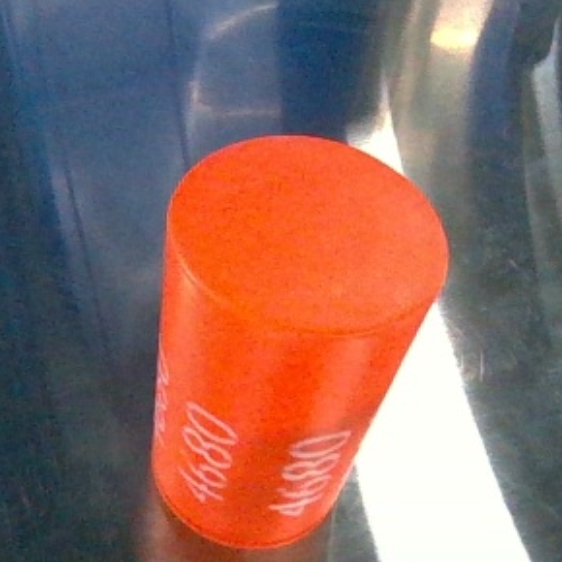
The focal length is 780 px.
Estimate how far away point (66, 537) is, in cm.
18.6
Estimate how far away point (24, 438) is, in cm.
20.4
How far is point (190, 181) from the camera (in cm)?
14.2
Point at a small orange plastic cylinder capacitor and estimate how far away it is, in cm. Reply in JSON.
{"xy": [299, 340], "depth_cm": 12.3}
